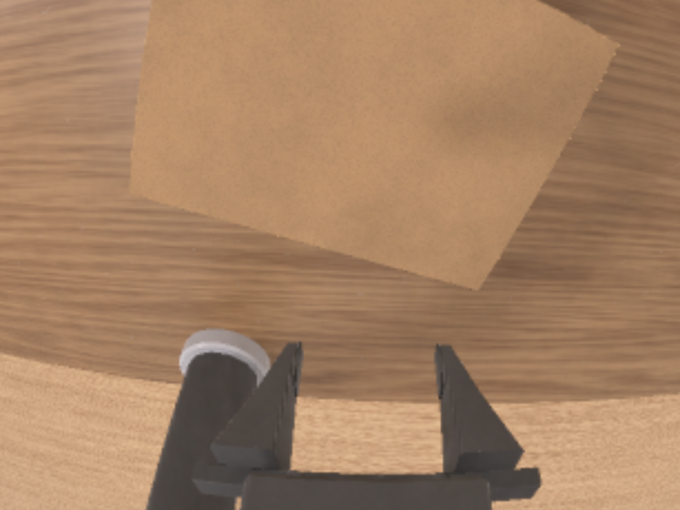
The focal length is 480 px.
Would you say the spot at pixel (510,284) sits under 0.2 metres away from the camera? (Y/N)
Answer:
N
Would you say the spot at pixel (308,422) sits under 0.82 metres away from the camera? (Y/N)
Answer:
N
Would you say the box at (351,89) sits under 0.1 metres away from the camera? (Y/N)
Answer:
N
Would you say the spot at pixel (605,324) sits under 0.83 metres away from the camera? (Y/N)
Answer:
Y
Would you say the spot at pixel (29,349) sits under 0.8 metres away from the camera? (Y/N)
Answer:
Y
